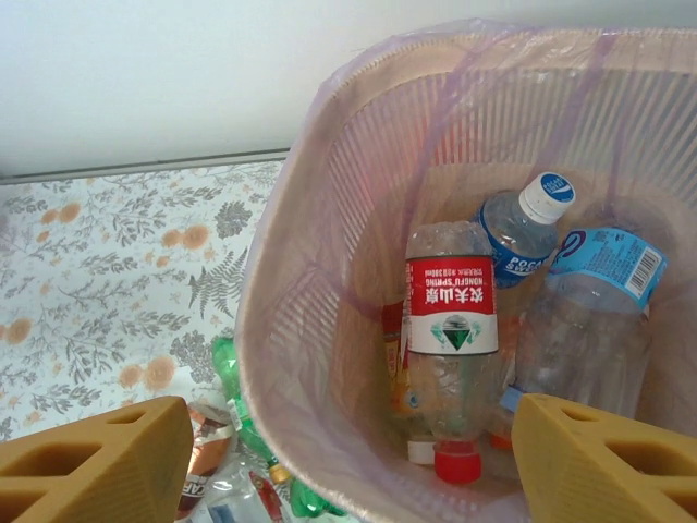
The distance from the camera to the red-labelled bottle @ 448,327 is 28 cm.
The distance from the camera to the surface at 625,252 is 27 cm.
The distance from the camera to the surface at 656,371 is 31 cm.
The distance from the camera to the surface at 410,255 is 30 cm.
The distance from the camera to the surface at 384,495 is 17 cm.
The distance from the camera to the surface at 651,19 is 46 cm.
